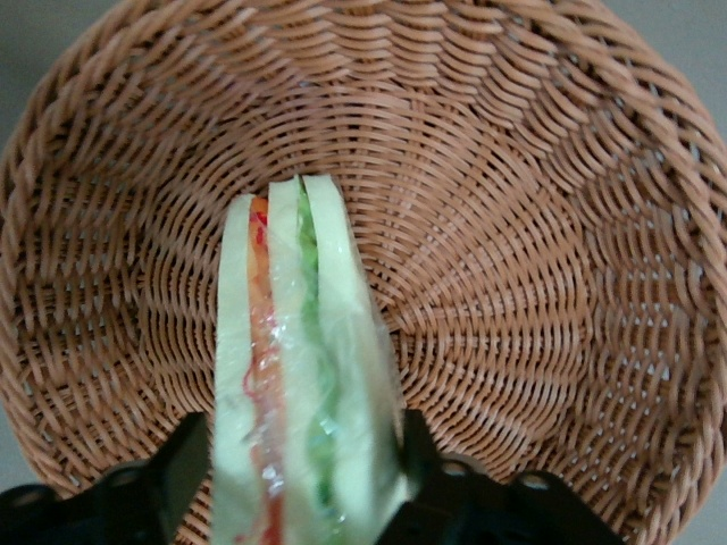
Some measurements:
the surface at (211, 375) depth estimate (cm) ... 21.7
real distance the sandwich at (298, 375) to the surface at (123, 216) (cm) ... 11.8
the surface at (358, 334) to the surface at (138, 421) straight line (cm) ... 14.2
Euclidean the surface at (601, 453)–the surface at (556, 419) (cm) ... 2.3
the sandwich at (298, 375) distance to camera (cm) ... 14.3
